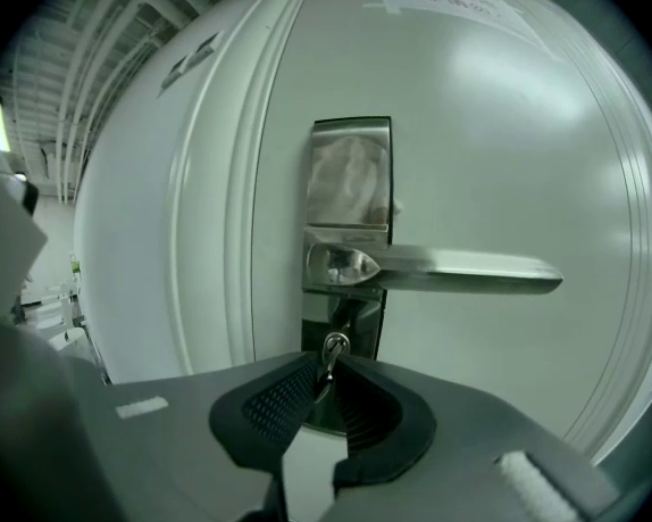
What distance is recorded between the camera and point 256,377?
0.07 m

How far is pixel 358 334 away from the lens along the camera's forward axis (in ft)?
0.42

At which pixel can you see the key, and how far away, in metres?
(333, 349), 0.138 metres

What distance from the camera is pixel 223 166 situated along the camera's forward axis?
15.3 cm

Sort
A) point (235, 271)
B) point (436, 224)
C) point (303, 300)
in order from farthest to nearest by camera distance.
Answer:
point (235, 271)
point (303, 300)
point (436, 224)

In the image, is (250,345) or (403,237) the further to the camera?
(250,345)

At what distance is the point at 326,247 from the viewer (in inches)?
5.02

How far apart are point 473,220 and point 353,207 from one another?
92 millimetres

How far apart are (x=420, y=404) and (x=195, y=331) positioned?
0.742ft

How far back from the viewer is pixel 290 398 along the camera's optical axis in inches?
2.81

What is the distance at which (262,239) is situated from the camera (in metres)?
0.15

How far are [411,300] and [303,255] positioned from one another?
0.10 meters

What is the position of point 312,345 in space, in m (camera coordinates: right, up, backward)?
(-0.011, -0.073, -0.139)

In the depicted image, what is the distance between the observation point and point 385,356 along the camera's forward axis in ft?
0.45

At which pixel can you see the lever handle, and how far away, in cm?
(461,268), 10.7 cm

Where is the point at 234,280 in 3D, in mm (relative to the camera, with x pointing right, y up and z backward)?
(-92, -19, -159)

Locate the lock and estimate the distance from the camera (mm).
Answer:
(345,315), 130 mm

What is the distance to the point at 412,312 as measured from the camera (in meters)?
0.13

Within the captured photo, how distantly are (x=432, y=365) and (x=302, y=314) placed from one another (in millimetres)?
128
